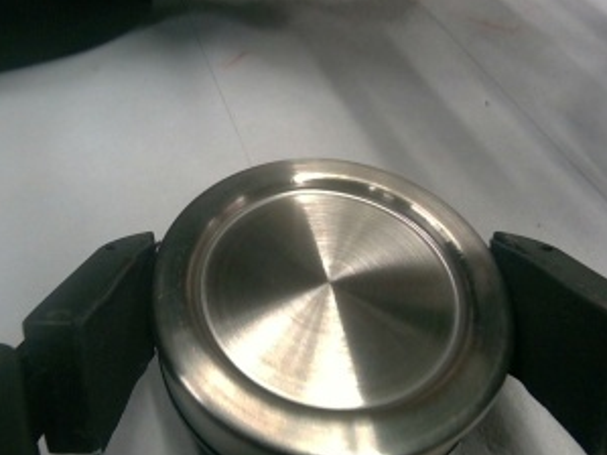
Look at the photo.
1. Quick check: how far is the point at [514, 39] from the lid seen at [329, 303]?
around 14.8cm
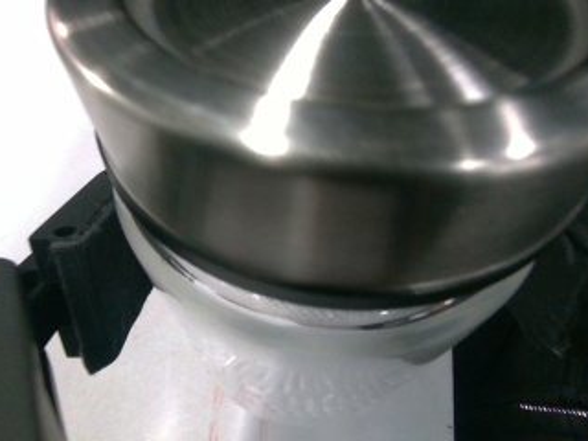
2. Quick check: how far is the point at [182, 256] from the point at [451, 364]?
around 18.6cm
